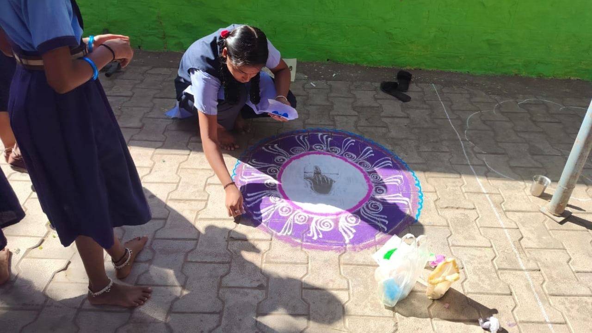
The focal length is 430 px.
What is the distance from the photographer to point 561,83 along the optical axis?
4863mm

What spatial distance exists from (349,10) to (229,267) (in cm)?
324

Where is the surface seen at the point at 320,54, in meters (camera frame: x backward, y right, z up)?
(-4.89, 0.27, 1.27)

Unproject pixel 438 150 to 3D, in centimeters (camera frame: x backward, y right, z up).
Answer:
(-362, 119, 13)

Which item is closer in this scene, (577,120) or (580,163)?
(580,163)

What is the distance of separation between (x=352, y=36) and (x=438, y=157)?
193cm

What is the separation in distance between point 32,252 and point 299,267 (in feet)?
5.06

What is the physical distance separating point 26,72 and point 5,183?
774 mm

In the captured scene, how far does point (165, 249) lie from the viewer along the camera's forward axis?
8.43ft

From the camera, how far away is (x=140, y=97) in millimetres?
4055

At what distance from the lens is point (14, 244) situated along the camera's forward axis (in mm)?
2535

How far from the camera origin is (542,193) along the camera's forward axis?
3.16 meters

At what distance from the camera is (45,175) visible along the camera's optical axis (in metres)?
1.74

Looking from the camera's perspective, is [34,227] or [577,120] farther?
[577,120]

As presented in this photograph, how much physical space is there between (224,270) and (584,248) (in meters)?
2.27

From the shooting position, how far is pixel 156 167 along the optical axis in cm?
322

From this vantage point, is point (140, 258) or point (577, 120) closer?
point (140, 258)

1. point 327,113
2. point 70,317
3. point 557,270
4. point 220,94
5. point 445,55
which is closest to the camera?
point 70,317

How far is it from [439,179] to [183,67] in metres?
2.11

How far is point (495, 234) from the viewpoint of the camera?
2.82 m

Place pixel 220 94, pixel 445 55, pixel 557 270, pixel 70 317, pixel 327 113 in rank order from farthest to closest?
pixel 445 55
pixel 327 113
pixel 220 94
pixel 557 270
pixel 70 317

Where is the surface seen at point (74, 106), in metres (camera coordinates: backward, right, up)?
(-1.69, -0.86, 0.23)

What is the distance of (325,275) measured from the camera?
246 centimetres
